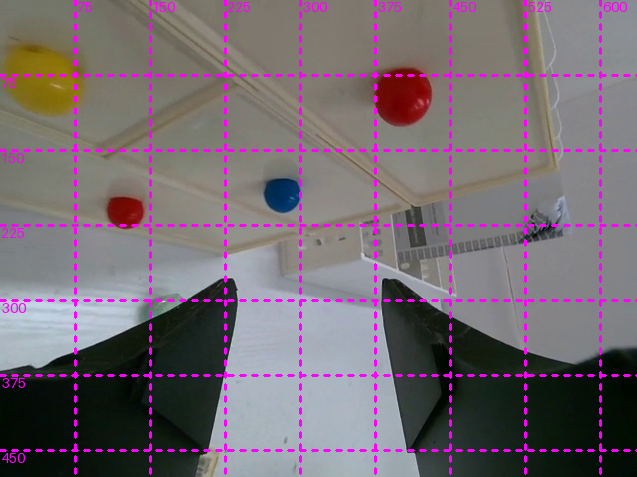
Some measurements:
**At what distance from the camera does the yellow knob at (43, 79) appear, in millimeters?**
107 millimeters.

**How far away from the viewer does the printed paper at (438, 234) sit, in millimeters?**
453 millimeters.

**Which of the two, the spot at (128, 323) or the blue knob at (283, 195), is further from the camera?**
The spot at (128, 323).

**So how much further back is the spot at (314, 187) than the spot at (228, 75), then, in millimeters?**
93 millimeters.

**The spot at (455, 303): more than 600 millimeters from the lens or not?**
Yes.

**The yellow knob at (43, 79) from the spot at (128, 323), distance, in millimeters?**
170 millimeters.

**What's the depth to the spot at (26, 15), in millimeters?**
95 millimeters.

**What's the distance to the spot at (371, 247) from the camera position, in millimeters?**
424 millimeters.

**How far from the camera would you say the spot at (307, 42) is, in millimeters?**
111 millimeters.

